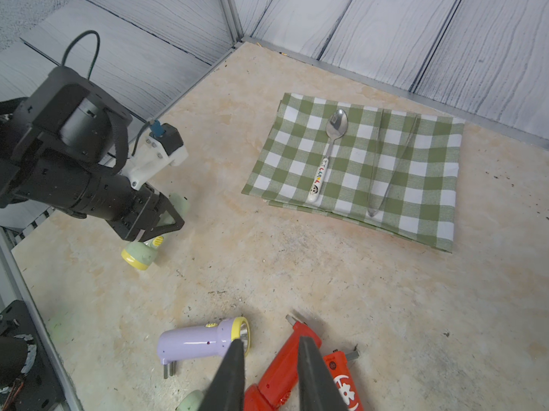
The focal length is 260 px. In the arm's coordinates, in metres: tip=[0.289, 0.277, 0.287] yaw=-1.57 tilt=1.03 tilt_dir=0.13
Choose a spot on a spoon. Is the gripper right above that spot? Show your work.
Spoon: at (337, 123)
Where the gripper would land: (318, 359)
Gap right in the picture: about 0.062 m
Gap up in the picture: about 0.333 m
Picture right, in the arm's axes = (cos(yaw), sin(yaw)) = (cos(-1.57), sin(-1.57)) = (0.001, -1.000)
Picture up, in the arm's axes = (-sin(yaw), cos(yaw)) = (1.000, 0.001)
Move = gap right * picture right + gap up * picture up = 0.062 * (0.001, -1.000) + 0.333 * (1.000, 0.001) = (0.333, -0.062) m
New position = tip + move = (0.289, 0.277) + (0.333, -0.062) = (0.622, 0.215) m
Length of the move = sqrt(0.333^2 + (-0.062)^2) = 0.339 m
Lined up (within 0.02 m)? 0.339 >= 0.02, so no
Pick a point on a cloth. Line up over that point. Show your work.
Cloth: at (413, 171)
Where the gripper would land: (318, 359)
Gap right in the picture: about 0.168 m
Gap up in the picture: about 0.237 m
Picture right, in the arm's axes = (cos(yaw), sin(yaw)) = (cos(-1.57), sin(-1.57)) = (0.001, -1.000)
Picture up, in the arm's axes = (-sin(yaw), cos(yaw)) = (1.000, 0.001)
Move = gap right * picture right + gap up * picture up = 0.168 * (0.001, -1.000) + 0.237 * (1.000, 0.001) = (0.237, -0.168) m
New position = tip + move = (0.289, 0.277) + (0.237, -0.168) = (0.526, 0.109) m
Length of the move = sqrt(0.237^2 + (-0.168)^2) = 0.291 m
Lined up already (within 0.02 m)? 0.291 >= 0.02, so no
